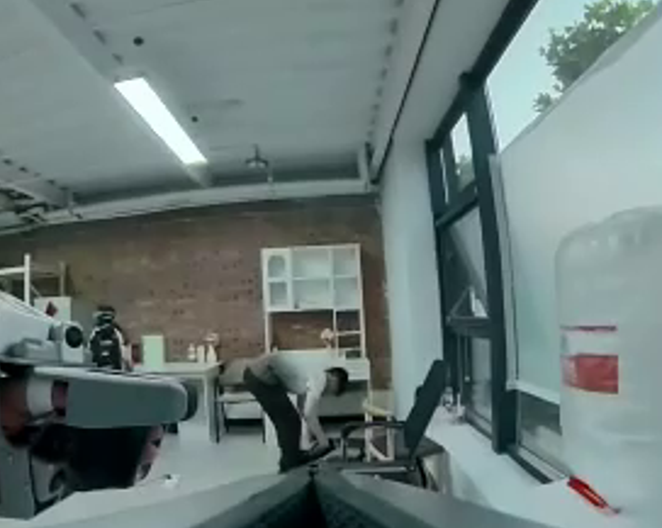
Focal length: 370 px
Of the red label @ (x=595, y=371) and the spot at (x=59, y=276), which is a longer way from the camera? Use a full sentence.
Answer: As for the red label @ (x=595, y=371) and the spot at (x=59, y=276), the farther away is the spot at (x=59, y=276).
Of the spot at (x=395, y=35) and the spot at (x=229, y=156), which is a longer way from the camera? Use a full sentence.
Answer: As for the spot at (x=395, y=35) and the spot at (x=229, y=156), the farther away is the spot at (x=229, y=156).
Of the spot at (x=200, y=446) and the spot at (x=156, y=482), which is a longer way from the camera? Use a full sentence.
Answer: As for the spot at (x=200, y=446) and the spot at (x=156, y=482), the farther away is the spot at (x=200, y=446).
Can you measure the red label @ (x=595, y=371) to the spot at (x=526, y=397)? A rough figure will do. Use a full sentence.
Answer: From the red label @ (x=595, y=371) to the spot at (x=526, y=397) it is 1.6 meters.
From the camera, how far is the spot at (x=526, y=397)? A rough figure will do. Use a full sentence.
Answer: The z-distance from the camera to the spot at (x=526, y=397) is 1.8 meters.
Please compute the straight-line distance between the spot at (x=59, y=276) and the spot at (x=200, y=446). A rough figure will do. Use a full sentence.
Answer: In the real scene, the spot at (x=59, y=276) and the spot at (x=200, y=446) are separated by 2.7 meters, point to point.
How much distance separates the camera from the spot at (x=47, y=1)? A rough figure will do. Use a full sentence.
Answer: The camera is separated from the spot at (x=47, y=1) by 1.3 meters.
